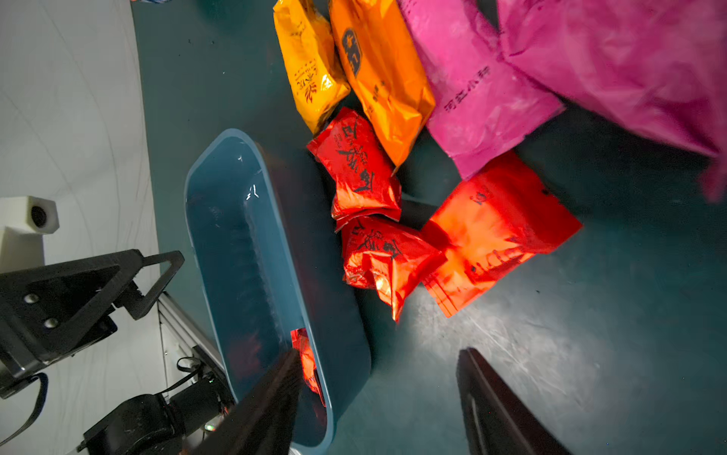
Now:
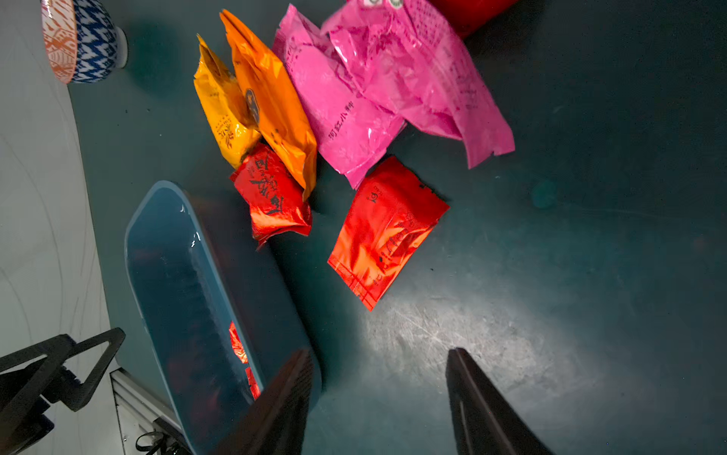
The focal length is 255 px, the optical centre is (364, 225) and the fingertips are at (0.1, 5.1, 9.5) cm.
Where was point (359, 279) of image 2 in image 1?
[438, 281]
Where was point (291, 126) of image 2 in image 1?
[400, 79]
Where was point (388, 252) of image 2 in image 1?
[487, 264]
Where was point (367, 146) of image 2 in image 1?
[494, 128]
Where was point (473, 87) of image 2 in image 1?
out of view
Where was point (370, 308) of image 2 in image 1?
[448, 315]
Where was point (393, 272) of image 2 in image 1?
[486, 286]
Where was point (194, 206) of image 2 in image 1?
[269, 165]
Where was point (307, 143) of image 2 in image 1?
[422, 101]
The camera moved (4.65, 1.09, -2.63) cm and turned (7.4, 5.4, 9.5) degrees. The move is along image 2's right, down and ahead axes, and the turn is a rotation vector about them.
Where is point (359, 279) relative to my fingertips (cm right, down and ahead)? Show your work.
Match in image 1: (438, 281)
Lens distortion: small
With the camera's turn undone = (438, 281) rotated by (-7.4, -5.4, -9.5) degrees = (426, 303)
Parallax in x = 426 − 359 = 67 px
Pixels from centre = 426 − 364 = 62 px
Depth = (focal length × move right − pixels from centre × move ahead) / parallax = (255 × 4.65 − 62 × (-2.63)) / 67 = (1185.75 − (-163.06)) / 67 = 1348.81 / 67 = 20.1 cm
Right of the camera ≈ -0.4 cm
Down from the camera ≈ 4.0 cm
From the fingertips = (right, down, depth) − fingertips = (-0.4, 4.0, 20.1) − (0.1, 5.1, 9.5) = (-0.5, -1.1, 10.6) cm
Is that point where the fingertips would close? no
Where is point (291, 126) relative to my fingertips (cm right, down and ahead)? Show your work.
Match in image 1: (400, 79)
Lens distortion: small
With the camera's turn undone = (400, 79) rotated by (-7.4, -5.4, -9.5) degrees = (354, 119)
Parallax in x = 354 − 291 = 63 px
Pixels from centre = 354 − 364 = -10 px
Depth = (focal length × move right − pixels from centre × move ahead) / parallax = (255 × 4.65 − (-10) × (-2.63)) / 63 = (1185.75 − 26.3) / 63 = 1159.45 / 63 = 18.4 cm
Right of the camera ≈ -5.2 cm
Down from the camera ≈ -6.7 cm
From the fingertips = (right, down, depth) − fingertips = (-5.2, -6.7, 18.4) − (0.1, 5.1, 9.5) = (-5.3, -11.8, 8.9) cm
Is that point where the fingertips would close? no
